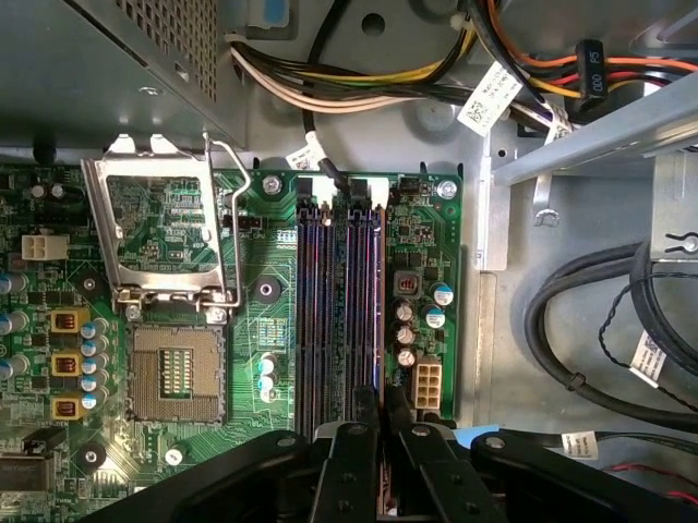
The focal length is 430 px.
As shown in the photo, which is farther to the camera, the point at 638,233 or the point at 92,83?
the point at 638,233

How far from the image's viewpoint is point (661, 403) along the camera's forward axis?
0.630ft

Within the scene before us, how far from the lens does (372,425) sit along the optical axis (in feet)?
0.402

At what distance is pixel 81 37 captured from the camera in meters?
0.082

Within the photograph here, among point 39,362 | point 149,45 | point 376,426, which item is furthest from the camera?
point 39,362

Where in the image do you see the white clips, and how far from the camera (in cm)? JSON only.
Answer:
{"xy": [327, 187], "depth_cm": 16.1}

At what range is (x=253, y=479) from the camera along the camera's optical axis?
94mm

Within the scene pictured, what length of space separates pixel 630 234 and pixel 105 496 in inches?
10.25

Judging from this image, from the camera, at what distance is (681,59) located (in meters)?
0.162

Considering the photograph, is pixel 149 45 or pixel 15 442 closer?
pixel 149 45

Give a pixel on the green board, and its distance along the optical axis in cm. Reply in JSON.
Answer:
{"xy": [273, 327], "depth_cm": 18.1}

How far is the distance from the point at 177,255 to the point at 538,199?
0.489ft

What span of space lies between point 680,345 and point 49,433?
0.256 metres

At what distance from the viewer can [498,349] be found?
0.197 meters

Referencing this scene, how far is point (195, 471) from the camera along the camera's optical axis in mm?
90

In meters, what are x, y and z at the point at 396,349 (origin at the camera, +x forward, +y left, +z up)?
(0.177, -0.019, -0.034)

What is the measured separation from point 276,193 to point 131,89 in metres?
0.074

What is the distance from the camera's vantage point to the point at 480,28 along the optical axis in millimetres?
131

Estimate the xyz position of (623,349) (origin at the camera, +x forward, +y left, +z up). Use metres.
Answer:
(0.194, -0.124, -0.038)
